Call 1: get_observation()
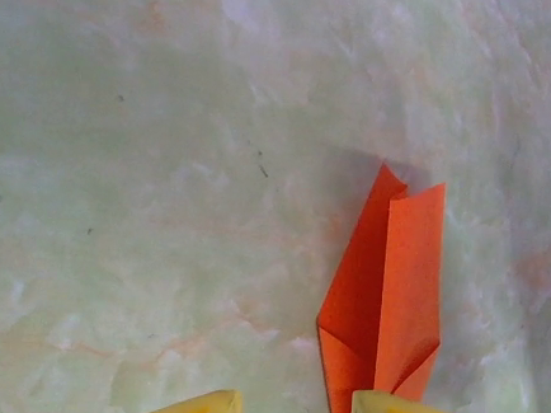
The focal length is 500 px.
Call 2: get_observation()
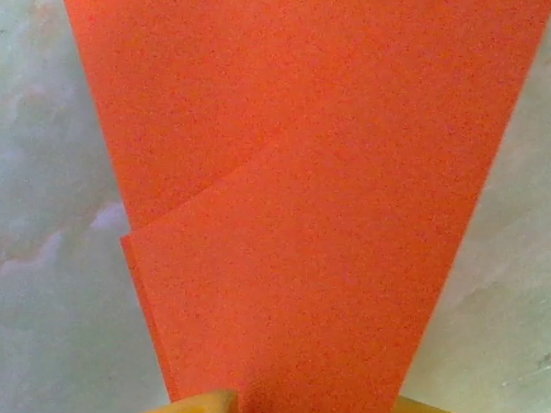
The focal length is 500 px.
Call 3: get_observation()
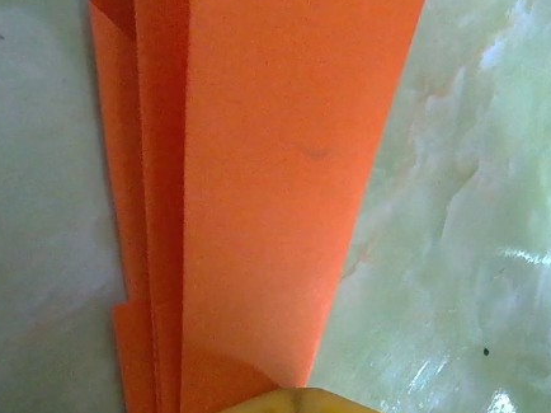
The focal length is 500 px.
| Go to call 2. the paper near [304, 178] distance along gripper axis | 1 in. |
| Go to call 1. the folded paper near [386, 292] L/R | Right. |
